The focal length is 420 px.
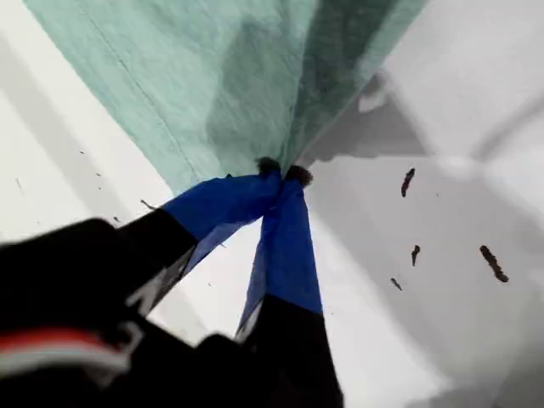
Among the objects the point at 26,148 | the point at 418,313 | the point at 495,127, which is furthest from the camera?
the point at 26,148

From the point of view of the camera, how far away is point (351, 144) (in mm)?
156

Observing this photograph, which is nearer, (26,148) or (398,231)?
(398,231)

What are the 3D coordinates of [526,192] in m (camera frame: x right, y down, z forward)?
(0.084, -0.004, 0.137)

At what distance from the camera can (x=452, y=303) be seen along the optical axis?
17.2 cm

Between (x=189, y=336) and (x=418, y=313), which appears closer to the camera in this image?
(x=418, y=313)

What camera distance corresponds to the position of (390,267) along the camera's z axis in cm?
17.7

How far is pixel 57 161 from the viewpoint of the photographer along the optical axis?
0.245m

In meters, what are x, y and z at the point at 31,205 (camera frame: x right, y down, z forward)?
(-0.159, 0.000, 0.281)

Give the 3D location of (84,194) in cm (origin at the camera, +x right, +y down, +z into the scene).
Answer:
(-10.9, -0.6, 24.9)

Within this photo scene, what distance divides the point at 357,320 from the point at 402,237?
0.182 feet

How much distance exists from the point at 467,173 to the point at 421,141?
19mm

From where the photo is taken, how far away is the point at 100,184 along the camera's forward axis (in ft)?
0.779

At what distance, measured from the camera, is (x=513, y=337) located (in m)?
0.167

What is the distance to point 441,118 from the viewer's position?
0.450ft

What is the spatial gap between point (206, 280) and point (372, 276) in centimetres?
9.9

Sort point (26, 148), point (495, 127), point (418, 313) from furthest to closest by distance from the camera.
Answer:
point (26, 148) → point (418, 313) → point (495, 127)

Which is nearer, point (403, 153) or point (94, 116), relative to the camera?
point (403, 153)

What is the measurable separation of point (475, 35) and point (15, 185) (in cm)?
27.7

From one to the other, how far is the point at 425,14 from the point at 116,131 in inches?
5.94

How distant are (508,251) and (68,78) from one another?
8.17 inches

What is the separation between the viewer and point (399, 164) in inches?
5.97

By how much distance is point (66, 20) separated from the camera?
187mm
